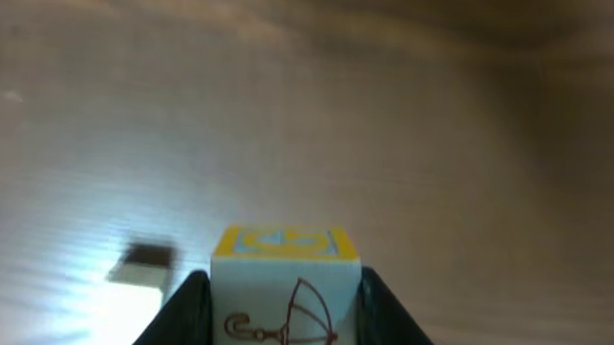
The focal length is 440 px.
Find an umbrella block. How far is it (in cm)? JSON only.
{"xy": [284, 269], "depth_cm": 8.3}
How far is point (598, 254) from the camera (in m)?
0.274
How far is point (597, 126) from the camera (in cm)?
26.7
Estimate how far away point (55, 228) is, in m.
0.245
